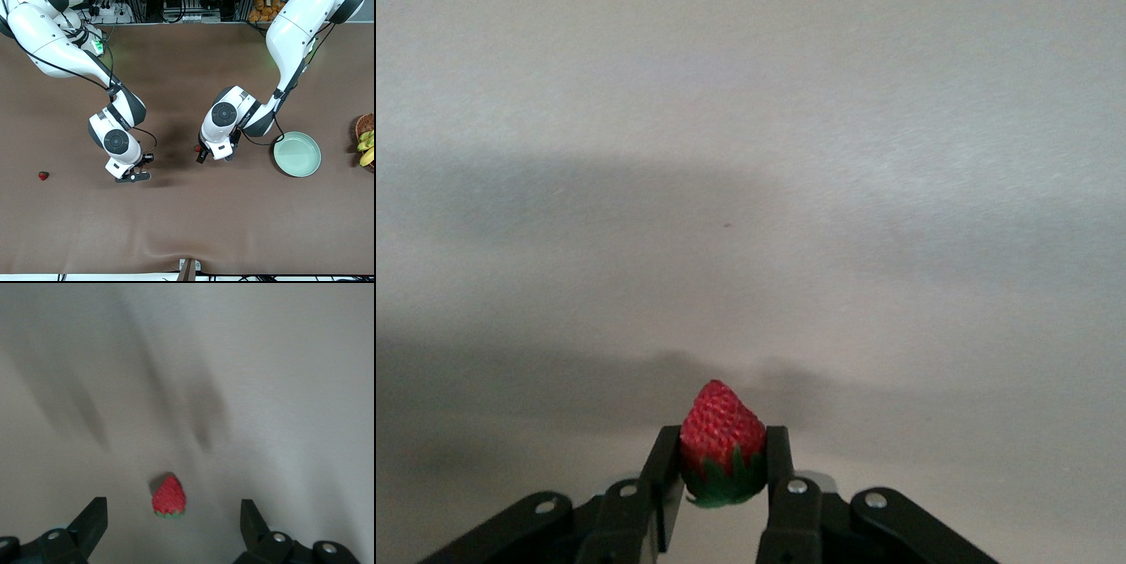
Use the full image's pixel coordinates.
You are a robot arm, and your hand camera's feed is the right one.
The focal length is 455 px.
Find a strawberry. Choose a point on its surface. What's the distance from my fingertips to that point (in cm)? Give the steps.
Where the fingertips would meet: at (724, 449), depth ~ 16.4 cm
Strawberry: at (718, 424), depth ~ 14.6 cm
Ahead = object depth - fingertip depth = 14.6 - 16.4 = -1.8 cm
Right of the fingertips ~ -0.1 cm
Down from the fingertips ~ -1.4 cm
Distance = sqrt(ahead**2 + right**2 + down**2) = sqrt((-1.8)**2 + (-0.1)**2 + (-1.4)**2) = 2.3 cm
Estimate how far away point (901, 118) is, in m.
0.171
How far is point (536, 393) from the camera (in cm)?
19.5
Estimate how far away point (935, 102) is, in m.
0.170
